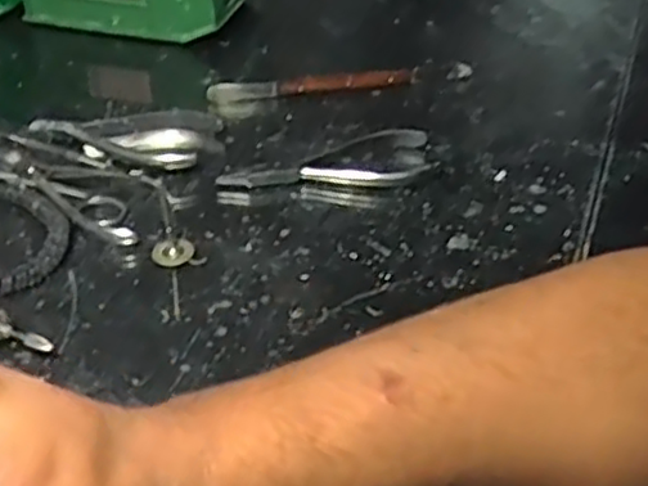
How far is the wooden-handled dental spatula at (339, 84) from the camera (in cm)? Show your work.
Endpoints: (206, 96), (472, 72)
Physical size ≈ 17.8 cm
Size in the image = √((472 − 206)² + (96 − 72)²) = 267 px
Focal length ≈ 830 px
Depth = focal length × physical size ÷ size in the image = 830 × 17.8 ÷ 267 = 55.3 cm
